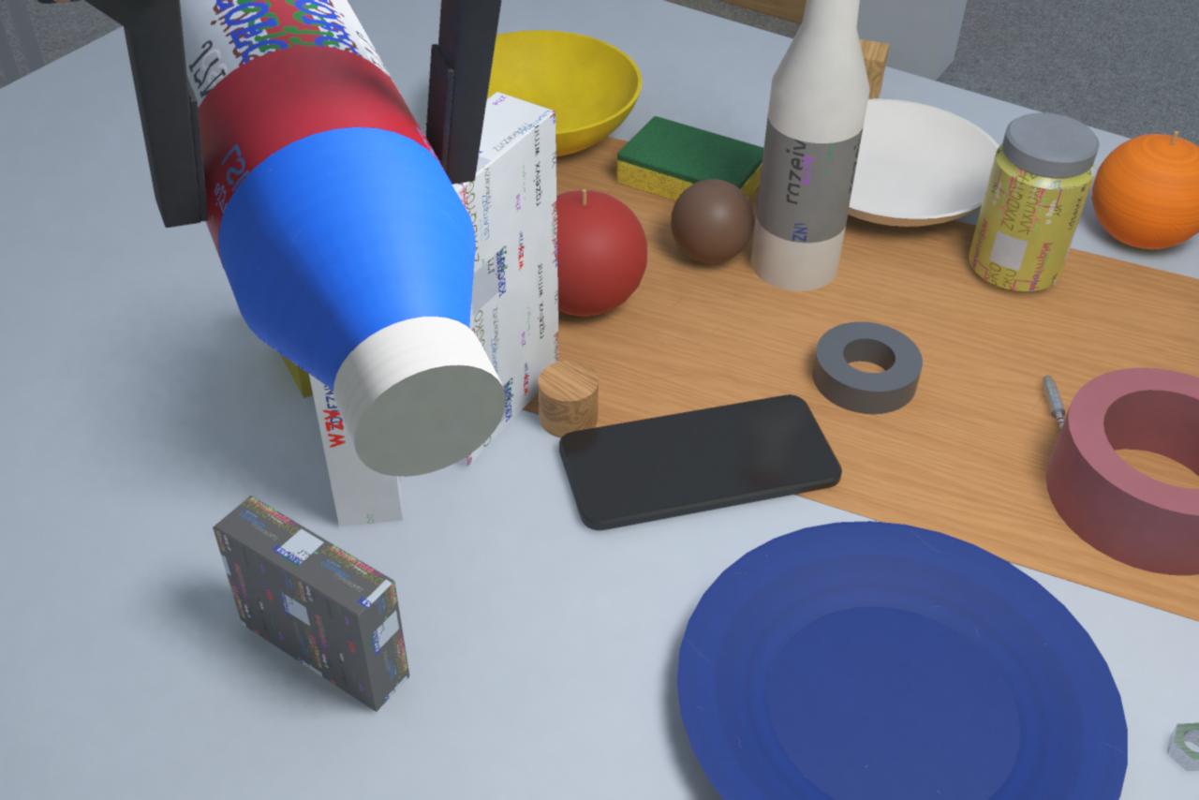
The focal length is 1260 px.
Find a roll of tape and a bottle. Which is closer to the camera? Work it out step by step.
Roll of tape: pixel (862, 384), depth ≈ 75.6 cm
Bottle: pixel (340, 227), depth ≈ 24.0 cm
Compare the depths: 24.0 < 75.6
Closer: bottle
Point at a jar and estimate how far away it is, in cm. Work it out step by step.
Position in the image: (1033, 201)
Edge pixels: (1003, 288), (1061, 115)
Size in the image = √((1061 − 1003)² + (288 − 115)²) = 182 px
Physical size ≈ 11.6 cm
Distance = focal length × physical size / size in the image = 1260 × 11.6 / 182 = 80.3 cm
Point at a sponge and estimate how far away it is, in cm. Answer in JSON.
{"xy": [686, 159], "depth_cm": 91.8}
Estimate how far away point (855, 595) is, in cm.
65.8
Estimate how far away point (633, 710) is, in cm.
61.3
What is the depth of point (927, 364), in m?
0.798
